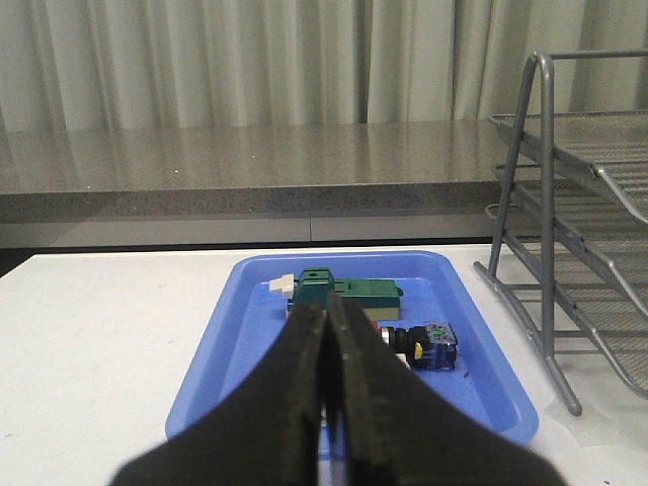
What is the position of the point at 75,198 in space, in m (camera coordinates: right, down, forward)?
(-0.358, -0.031, 0.719)

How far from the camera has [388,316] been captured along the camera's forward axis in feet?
1.722

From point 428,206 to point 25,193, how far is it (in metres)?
0.579

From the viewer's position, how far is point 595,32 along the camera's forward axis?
3.940 ft

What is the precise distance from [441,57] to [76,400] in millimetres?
1046

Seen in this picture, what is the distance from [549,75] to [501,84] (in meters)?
0.858

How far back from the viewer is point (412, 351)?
1.434 feet

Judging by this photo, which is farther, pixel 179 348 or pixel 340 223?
pixel 340 223

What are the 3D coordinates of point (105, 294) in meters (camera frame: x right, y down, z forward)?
(-0.270, 0.091, 0.617)

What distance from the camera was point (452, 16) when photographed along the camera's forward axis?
3.771 feet

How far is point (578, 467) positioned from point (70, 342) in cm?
47.2

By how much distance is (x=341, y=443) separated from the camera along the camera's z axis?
0.271 feet

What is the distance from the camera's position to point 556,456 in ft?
1.157

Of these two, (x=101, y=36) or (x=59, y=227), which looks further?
(x=101, y=36)

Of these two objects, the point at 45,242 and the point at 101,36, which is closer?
the point at 45,242

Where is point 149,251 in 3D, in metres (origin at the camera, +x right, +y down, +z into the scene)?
(-0.264, 0.047, 0.751)

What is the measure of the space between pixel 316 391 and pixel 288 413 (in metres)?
0.015

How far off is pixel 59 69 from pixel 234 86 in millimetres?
426

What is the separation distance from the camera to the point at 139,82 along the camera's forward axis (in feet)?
4.124

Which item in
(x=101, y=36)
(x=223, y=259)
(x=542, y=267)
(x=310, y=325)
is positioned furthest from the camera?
(x=101, y=36)

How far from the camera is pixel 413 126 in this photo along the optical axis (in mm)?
1169

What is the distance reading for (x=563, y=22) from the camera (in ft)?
3.817

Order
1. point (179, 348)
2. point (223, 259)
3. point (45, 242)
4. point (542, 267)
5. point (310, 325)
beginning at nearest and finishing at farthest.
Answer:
point (310, 325), point (542, 267), point (179, 348), point (223, 259), point (45, 242)
